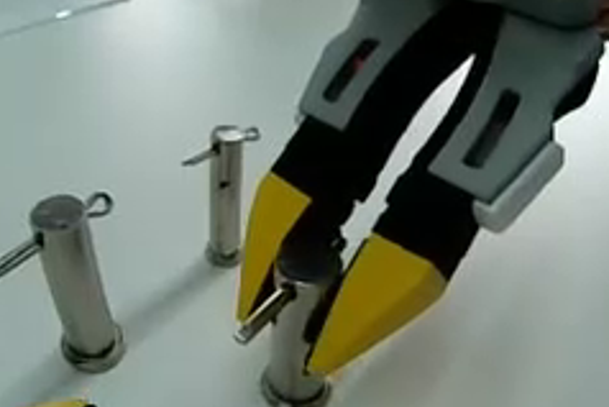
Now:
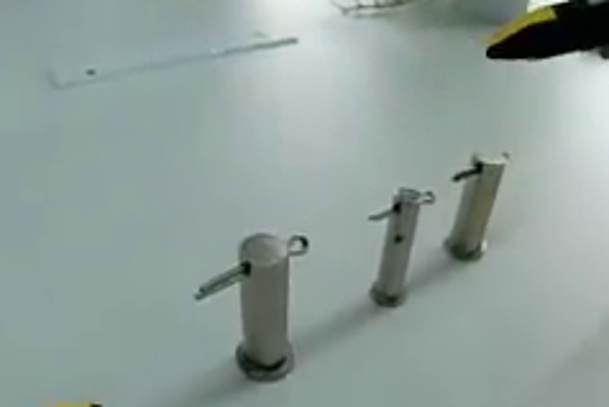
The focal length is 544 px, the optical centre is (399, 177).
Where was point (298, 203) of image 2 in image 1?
[123, 164]
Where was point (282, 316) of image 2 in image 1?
[98, 291]
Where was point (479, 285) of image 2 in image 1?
hidden
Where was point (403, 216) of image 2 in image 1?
[224, 157]
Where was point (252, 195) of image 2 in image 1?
[74, 163]
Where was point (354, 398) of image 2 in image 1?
[195, 377]
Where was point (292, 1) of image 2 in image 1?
out of view
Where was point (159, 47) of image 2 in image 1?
out of view
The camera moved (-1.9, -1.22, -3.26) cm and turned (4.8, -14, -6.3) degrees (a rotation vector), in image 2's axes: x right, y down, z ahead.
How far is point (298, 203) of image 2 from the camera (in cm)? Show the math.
In image 1: (123, 164)
Lens distortion: too large to triangulate
Estimated depth: about 34.1 cm
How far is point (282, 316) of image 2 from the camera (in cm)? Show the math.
In image 1: (98, 291)
Lens distortion: too large to triangulate
Estimated depth: about 21.2 cm
